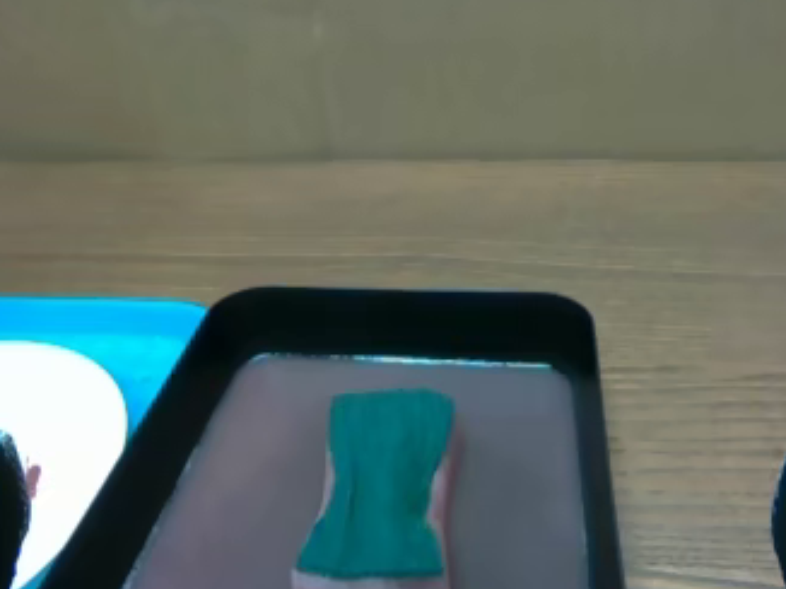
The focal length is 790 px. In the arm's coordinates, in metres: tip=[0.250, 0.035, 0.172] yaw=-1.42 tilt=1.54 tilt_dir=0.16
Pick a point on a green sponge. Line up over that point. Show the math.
Green sponge: pixel (372, 539)
Spot straight below the gripper: below the image
Gap right in the image ≈ -0.020 m
Gap up in the image ≈ 0.122 m
Image right, in the arm's axes = (cos(yaw), sin(yaw)) = (cos(-1.42), sin(-1.42)) = (0.150, -0.989)
Image up, in the arm's axes = (-sin(yaw), cos(yaw)) = (0.989, 0.150)
Move = gap right × image right + gap up × image up = -0.020 × (0.150, -0.989) + 0.122 × (0.989, 0.150) = (0.118, 0.038) m
Target = tip + move = (0.250, 0.035) + (0.118, 0.038) = (0.368, 0.073) m
Length of the move = √(0.118² + 0.038²) = 0.124 m
Already lined up (within 0.02 m)? 0.124 ≥ 0.02, so no
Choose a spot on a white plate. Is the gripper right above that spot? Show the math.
White plate: pixel (25, 387)
Spot straight below the gripper: below the image
Gap right in the image ≈ -0.196 m
Gap up in the image ≈ 0.228 m
Image right, in the arm's axes = (cos(yaw), sin(yaw)) = (cos(-1.42), sin(-1.42)) = (0.150, -0.989)
Image up, in the arm's axes = (-sin(yaw), cos(yaw)) = (0.989, 0.150)
Move = gap right × image right + gap up × image up = -0.196 × (0.150, -0.989) + 0.228 × (0.989, 0.150) = (0.196, 0.228) m
Target = tip + move = (0.250, 0.035) + (0.196, 0.228) = (0.446, 0.263) m
Length of the move = √(0.196² + 0.228²) = 0.301 m
Lined up (within 0.02 m)? 0.301 ≥ 0.02, so no
